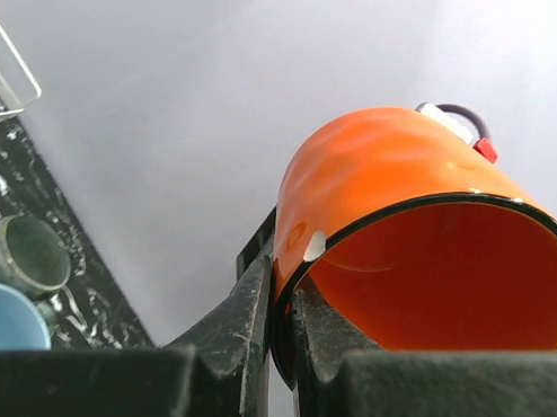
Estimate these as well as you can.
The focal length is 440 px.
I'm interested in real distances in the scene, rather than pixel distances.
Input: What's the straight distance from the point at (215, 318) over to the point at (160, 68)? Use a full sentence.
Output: The 3D distance between the point at (215, 318) and the point at (160, 68) comes to 63.7cm.
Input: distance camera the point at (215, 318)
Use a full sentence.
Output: By my estimate, the point at (215, 318) is 9.6cm from the camera.
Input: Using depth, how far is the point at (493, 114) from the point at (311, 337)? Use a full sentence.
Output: A string stretched from the point at (493, 114) to the point at (311, 337) would measure 61.7cm.
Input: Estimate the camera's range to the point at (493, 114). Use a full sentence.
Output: The point at (493, 114) lies at roughly 60.5cm from the camera.
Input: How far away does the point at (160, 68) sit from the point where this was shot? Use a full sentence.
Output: The point at (160, 68) has a depth from the camera of 66.6cm.
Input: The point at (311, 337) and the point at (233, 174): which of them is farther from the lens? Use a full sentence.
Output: In terms of distance to the camera, between the point at (311, 337) and the point at (233, 174) the larger belongs to the point at (233, 174).
